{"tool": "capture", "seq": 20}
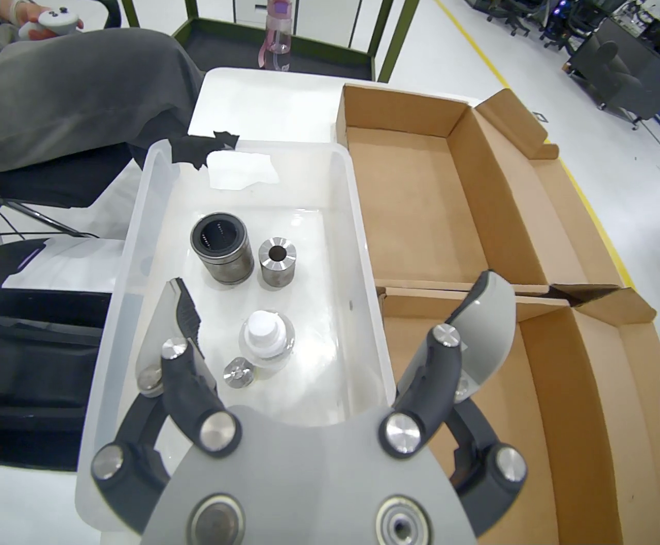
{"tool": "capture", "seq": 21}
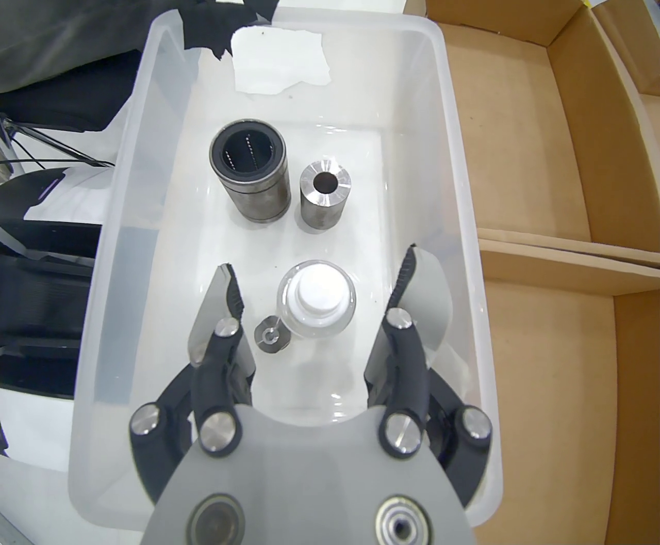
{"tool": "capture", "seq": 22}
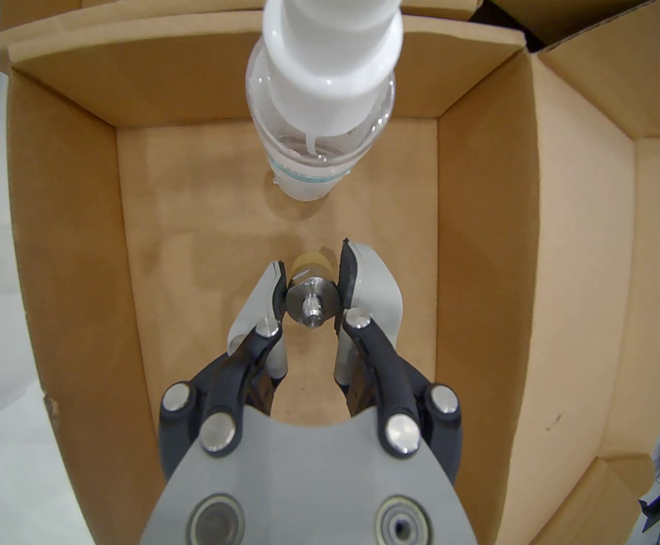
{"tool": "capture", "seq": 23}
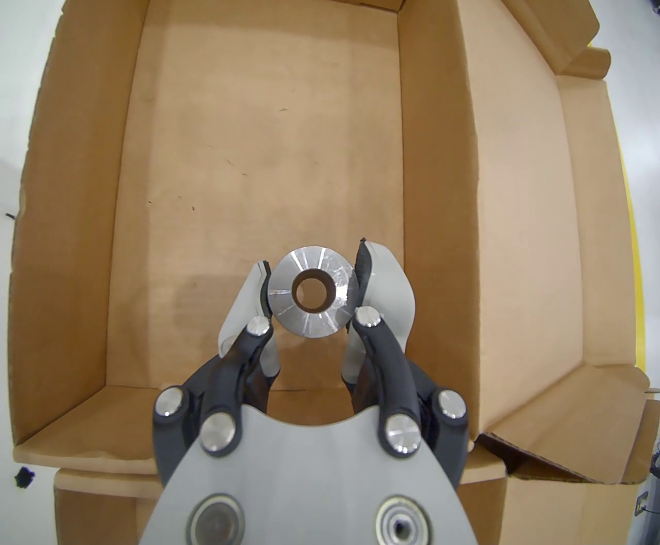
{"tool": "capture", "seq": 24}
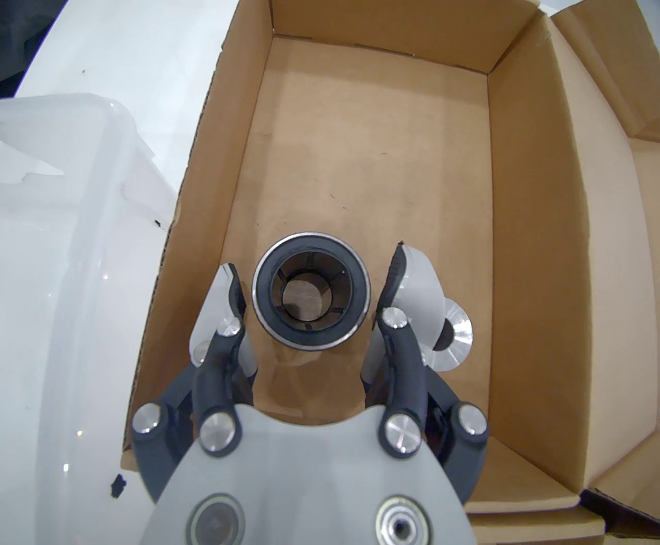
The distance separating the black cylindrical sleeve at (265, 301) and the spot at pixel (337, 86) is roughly 8 inches.
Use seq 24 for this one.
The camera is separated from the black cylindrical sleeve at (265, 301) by 4 inches.
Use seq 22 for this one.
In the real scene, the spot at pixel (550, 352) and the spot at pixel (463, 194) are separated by 4 inches, point to point.
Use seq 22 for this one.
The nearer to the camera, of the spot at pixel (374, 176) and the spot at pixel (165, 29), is the spot at pixel (165, 29).
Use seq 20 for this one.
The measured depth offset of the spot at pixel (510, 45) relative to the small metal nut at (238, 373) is 89 inches.
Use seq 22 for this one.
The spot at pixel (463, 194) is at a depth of 6 inches.
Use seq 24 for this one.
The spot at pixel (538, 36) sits 6 inches from the camera.
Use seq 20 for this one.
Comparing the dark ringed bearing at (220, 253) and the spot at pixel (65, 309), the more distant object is the spot at pixel (65, 309).
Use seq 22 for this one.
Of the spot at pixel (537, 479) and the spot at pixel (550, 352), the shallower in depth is the spot at pixel (550, 352).
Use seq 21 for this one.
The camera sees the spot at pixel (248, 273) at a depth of 9 inches.
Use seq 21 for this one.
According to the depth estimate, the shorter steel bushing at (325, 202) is 7 inches from the camera.
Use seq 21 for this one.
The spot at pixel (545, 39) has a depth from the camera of 11 inches.
